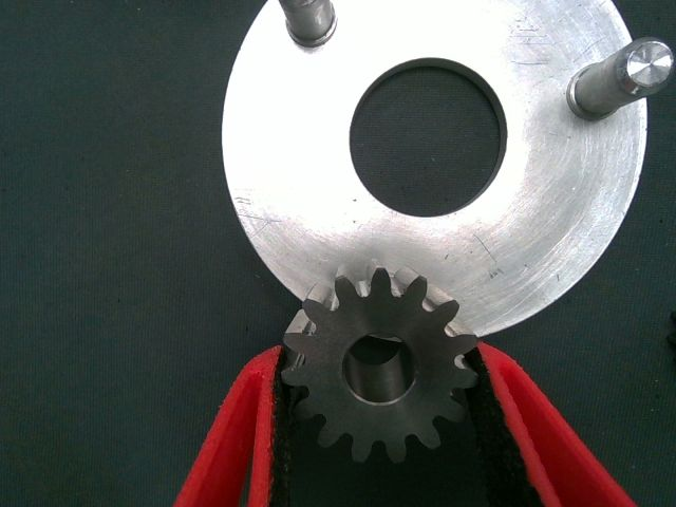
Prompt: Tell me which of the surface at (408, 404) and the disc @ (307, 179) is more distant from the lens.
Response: The disc @ (307, 179), it's more distant.

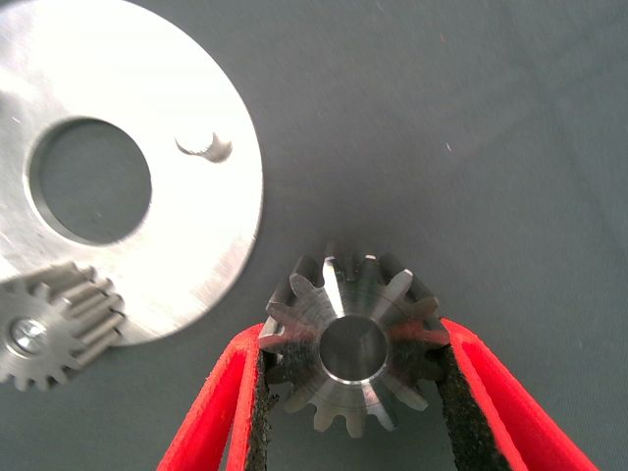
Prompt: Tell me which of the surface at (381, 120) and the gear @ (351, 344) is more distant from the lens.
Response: The surface at (381, 120), it's more distant.

